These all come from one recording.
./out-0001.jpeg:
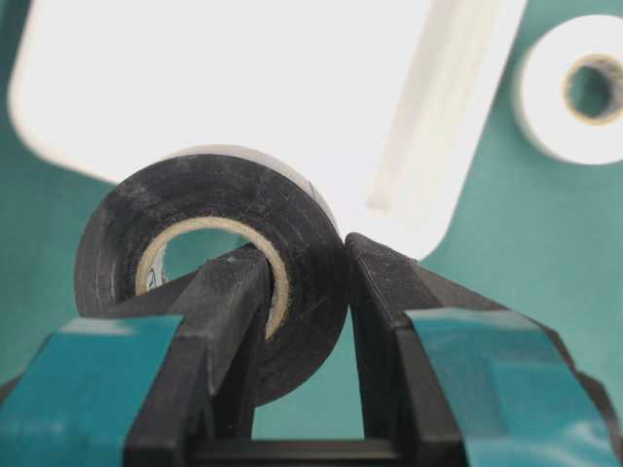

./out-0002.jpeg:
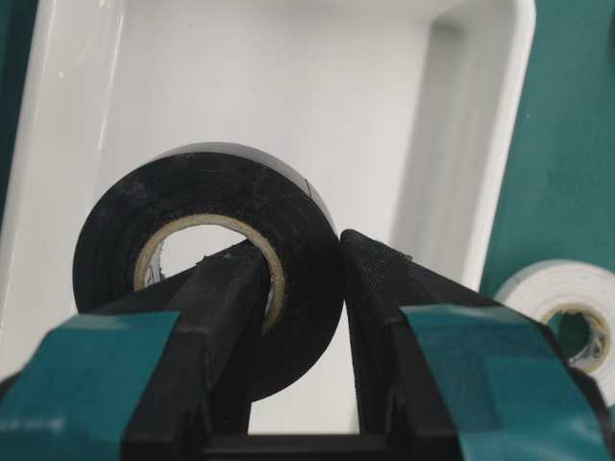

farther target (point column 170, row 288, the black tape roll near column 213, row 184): The black tape roll near column 213, row 184.
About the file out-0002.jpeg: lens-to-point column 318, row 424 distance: 32.8 centimeters.
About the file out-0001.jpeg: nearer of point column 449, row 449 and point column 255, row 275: Point column 449, row 449.
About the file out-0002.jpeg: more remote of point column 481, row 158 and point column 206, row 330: Point column 481, row 158.
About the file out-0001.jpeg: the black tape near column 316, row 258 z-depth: 14.5 centimeters.
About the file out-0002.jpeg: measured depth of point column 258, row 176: 13.9 centimeters.
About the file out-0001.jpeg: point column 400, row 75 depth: 33.3 centimeters.
